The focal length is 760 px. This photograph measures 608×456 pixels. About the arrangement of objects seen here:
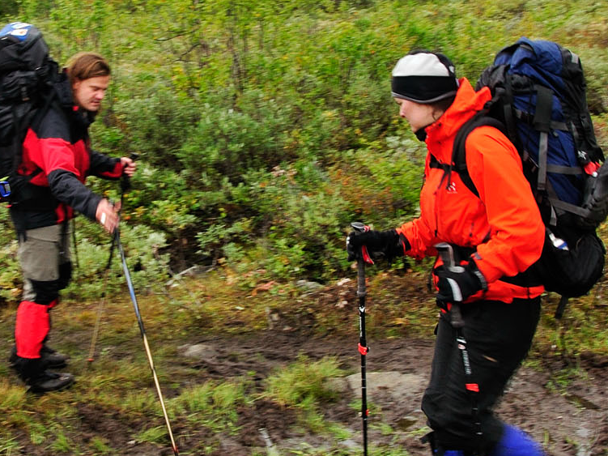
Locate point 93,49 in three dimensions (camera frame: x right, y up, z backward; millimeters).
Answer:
(-3811, 3234, -13149)

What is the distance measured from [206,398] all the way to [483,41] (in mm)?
7679

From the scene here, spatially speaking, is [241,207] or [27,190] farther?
[241,207]

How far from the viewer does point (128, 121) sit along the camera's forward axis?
11.2 meters

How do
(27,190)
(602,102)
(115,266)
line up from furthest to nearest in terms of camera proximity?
(602,102) > (115,266) > (27,190)

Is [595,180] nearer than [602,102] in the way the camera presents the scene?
Yes

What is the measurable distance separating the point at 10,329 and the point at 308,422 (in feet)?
12.1

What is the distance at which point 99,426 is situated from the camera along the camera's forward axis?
19.5ft

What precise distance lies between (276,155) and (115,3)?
5.19 meters

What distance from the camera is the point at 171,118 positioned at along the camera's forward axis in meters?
11.2

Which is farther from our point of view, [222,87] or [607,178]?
[222,87]

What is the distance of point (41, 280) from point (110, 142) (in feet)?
17.8

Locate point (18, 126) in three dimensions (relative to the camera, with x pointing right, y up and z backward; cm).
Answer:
(-211, 75, -535)

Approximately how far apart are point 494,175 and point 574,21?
18.7 metres

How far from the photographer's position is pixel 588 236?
412cm

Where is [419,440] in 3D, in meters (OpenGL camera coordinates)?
(0.80, -1.52, -5.94)

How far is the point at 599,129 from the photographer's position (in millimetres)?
10967

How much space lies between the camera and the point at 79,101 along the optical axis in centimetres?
554

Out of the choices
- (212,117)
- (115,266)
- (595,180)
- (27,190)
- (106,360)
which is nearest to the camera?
(595,180)

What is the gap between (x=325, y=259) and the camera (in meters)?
8.88

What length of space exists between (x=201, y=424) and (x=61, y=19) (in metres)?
8.83

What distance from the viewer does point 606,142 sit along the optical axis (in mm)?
10304

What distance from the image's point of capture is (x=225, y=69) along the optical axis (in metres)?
11.6
